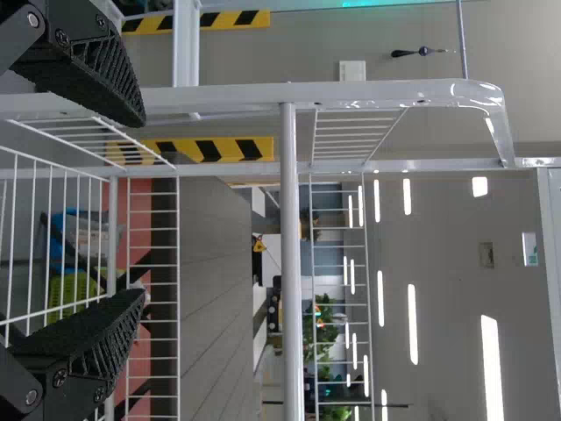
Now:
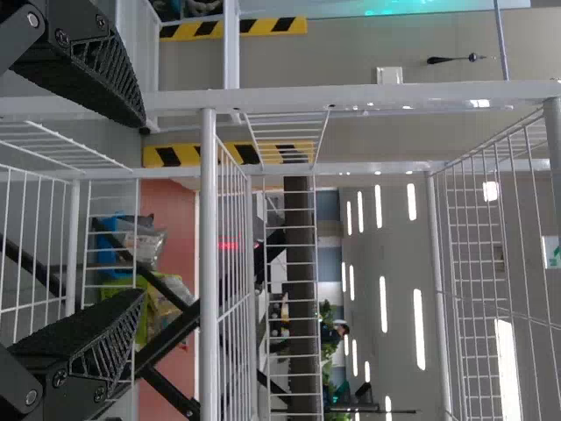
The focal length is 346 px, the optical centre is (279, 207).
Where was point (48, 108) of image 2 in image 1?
[25, 104]
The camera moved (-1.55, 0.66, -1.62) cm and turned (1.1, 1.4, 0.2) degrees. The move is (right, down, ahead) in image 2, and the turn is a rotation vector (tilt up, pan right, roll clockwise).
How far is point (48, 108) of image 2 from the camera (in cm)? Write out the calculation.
Same point in image 1: (25, 104)
Lens distortion: small
With the camera's turn undone = (25, 104) rotated by (-1.1, -1.4, -0.2) degrees = (13, 110)
Parallax in x = 13 − 48 = -35 px
Pixels from centre = 13 − 279 = -266 px
Depth = (focal length × move right − pixels from centre × move ahead) ÷ parallax = (346 × (-1.55) − (-266) × (-1.62)) ÷ (-35) = (-536.3 − 430.92) ÷ (-35) = -967.22 ÷ (-35) = 27.6 cm
